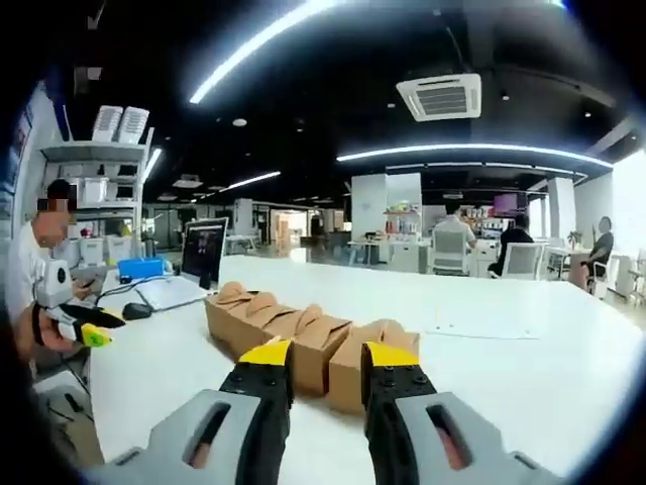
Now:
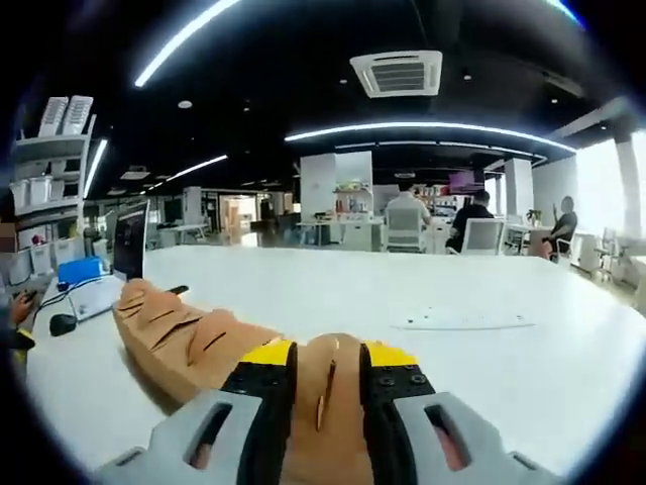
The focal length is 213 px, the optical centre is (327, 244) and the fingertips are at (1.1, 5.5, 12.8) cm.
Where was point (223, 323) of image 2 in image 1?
[315, 312]
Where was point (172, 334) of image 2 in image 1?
[275, 319]
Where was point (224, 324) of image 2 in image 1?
[316, 314]
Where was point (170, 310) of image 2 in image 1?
[267, 305]
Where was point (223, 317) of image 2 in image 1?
[316, 308]
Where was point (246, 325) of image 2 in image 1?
[328, 317]
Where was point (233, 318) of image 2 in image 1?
[321, 311]
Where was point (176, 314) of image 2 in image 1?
[274, 308]
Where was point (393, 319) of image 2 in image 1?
[421, 326]
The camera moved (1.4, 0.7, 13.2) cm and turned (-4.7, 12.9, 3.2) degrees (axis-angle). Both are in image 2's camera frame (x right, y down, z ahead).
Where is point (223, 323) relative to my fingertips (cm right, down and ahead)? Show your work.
In image 1: (315, 312)
Lens distortion: too large to triangulate
Depth by eye ≈ 16.2 cm
Right of the camera ≈ -9.2 cm
Down from the camera ≈ 7.0 cm
Offset = (right, down, depth) − fingertips = (-9.2, 7.0, 16.2) − (1.1, 5.5, 12.8) = (-10.3, 1.5, 3.4) cm
Would closing now pinch that exact spot? no
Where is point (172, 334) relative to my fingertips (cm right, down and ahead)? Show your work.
In image 1: (275, 319)
Lens distortion: too large to triangulate
Depth by eye ≈ 15.3 cm
Right of the camera ≈ -15.3 cm
Down from the camera ≈ 8.9 cm
Offset = (right, down, depth) − fingertips = (-15.3, 8.9, 15.3) − (1.1, 5.5, 12.8) = (-16.4, 3.4, 2.5) cm
Would closing now pinch that exact spot? no
